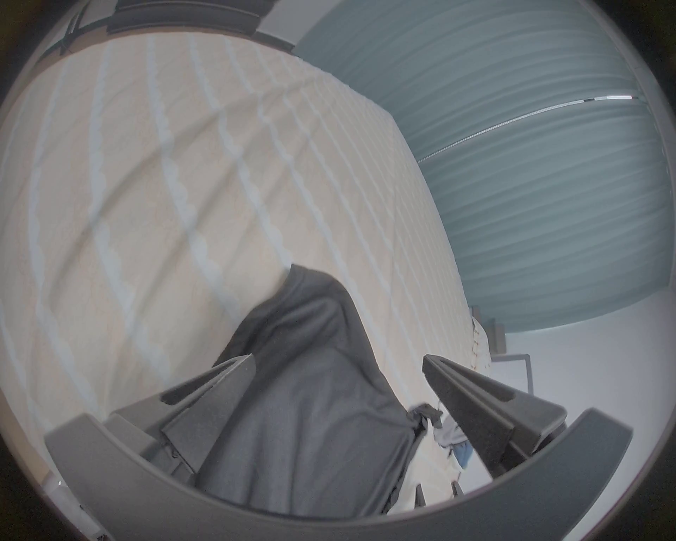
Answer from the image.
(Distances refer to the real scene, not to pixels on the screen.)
- est. distance the spot at (x=445, y=169) to the spot at (x=387, y=222): 109.0 centimeters
- sensor-to-spot at (x=296, y=403) distance: 15.8 centimeters
- distance from the spot at (x=233, y=284) to the spot at (x=321, y=338): 10.8 centimeters
- measured distance the spot at (x=296, y=403) to the spot at (x=230, y=363): 12.4 centimeters
- depth order the spot at (x=395, y=395) vs the spot at (x=321, y=338) - farther: the spot at (x=395, y=395)
- the spot at (x=233, y=284) or the spot at (x=387, y=222) in front: the spot at (x=233, y=284)
- the spot at (x=445, y=169) depth: 104.8 centimeters
